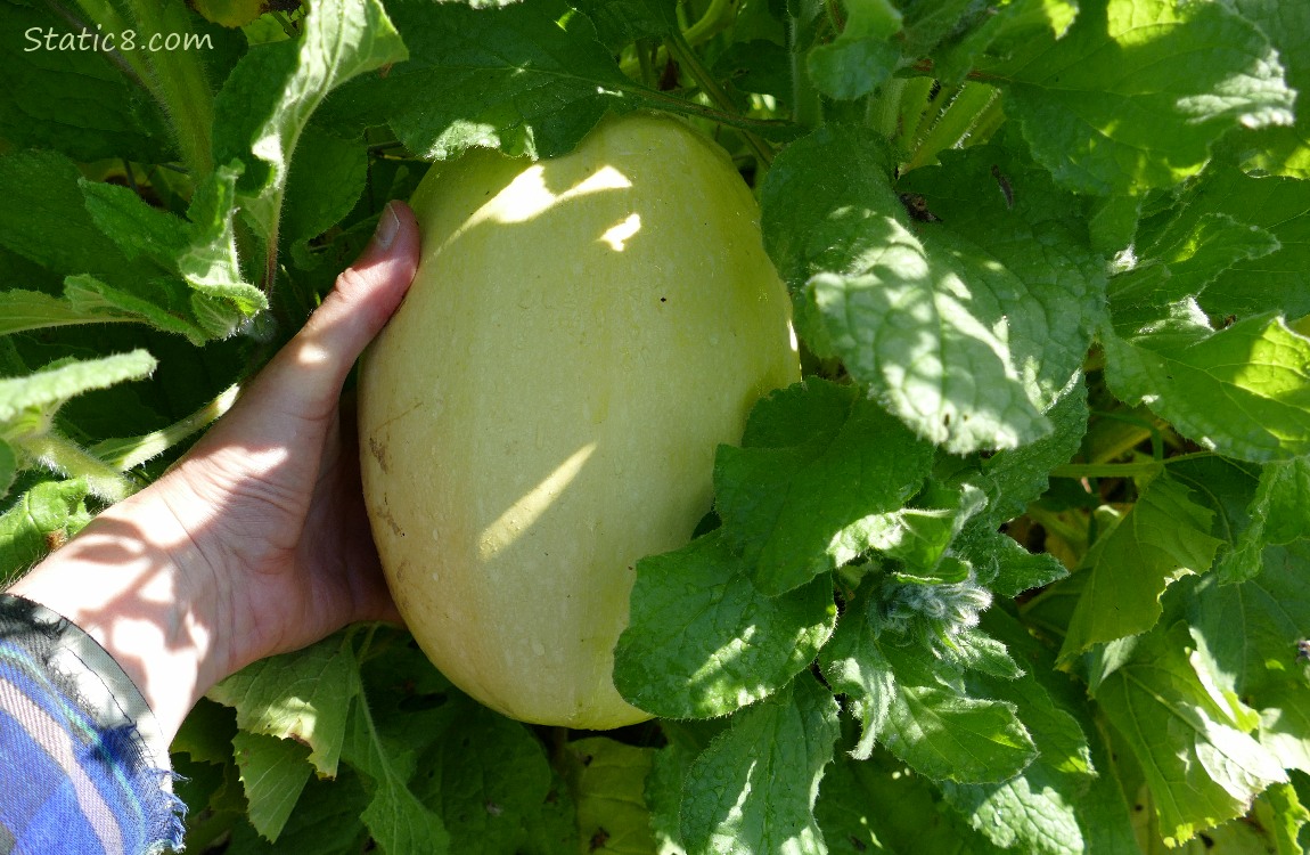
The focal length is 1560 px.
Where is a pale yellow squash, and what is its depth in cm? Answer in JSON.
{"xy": [564, 399], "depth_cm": 52.2}
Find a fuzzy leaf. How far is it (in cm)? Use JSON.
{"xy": [936, 285], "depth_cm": 46.7}
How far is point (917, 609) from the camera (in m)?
0.516
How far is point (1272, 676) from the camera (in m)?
0.638
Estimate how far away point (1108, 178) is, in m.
0.467
